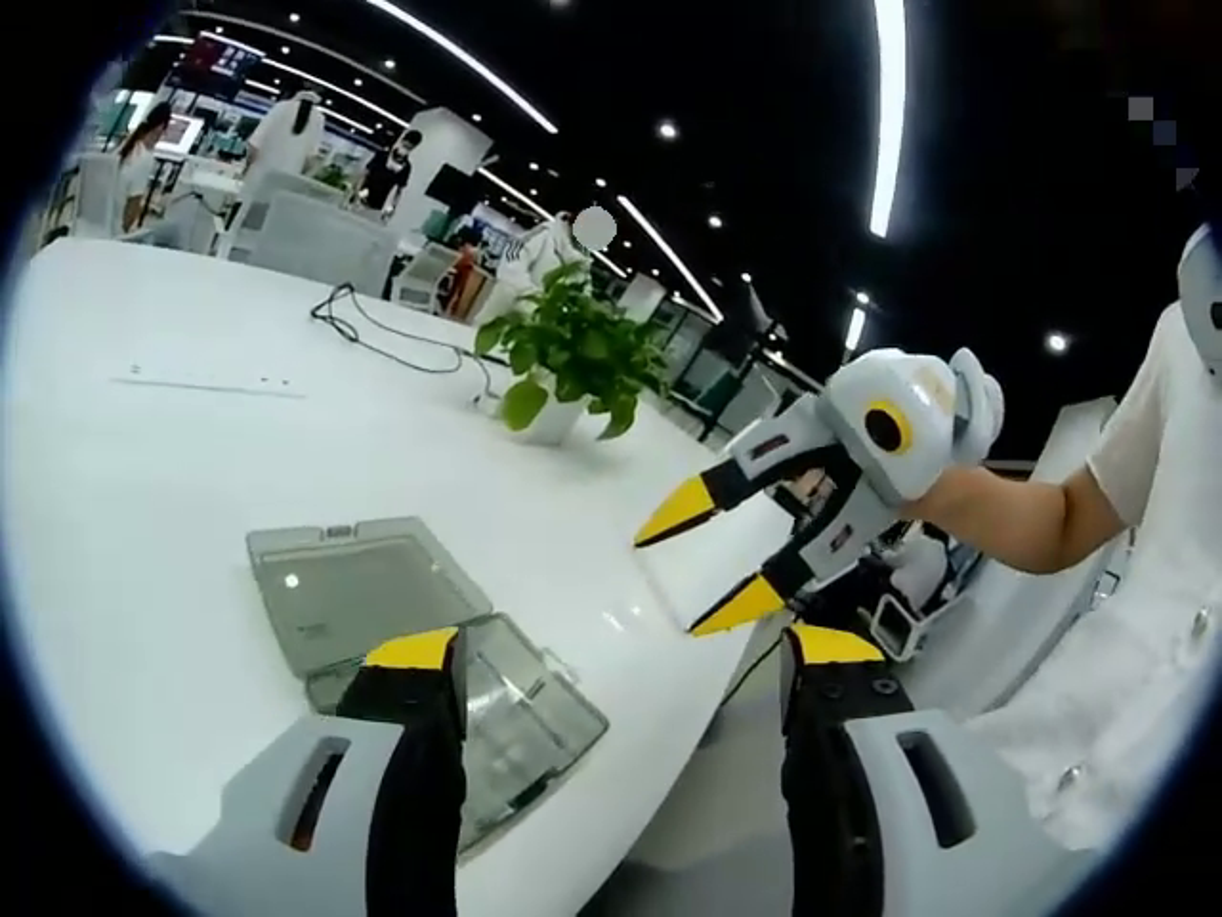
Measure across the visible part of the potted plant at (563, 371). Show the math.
Actual size ≈ 26.5 cm
Edge pixels: (504, 419), (628, 319)
Size in pixels = √((628 − 504)² + (419 − 319)²) = 159 px
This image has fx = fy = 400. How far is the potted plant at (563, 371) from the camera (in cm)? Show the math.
Distance from the camera = focal length × actual size ÷ size in pixels = 400 × 26.5 ÷ 159 = 66.7 cm
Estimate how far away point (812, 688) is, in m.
0.074
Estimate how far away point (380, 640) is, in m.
0.202
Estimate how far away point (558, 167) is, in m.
4.246
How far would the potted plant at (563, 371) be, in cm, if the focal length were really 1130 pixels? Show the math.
Distance from the camera = focal length × actual size ÷ size in pixels = 1130 × 26.5 ÷ 159 = 188.3 cm
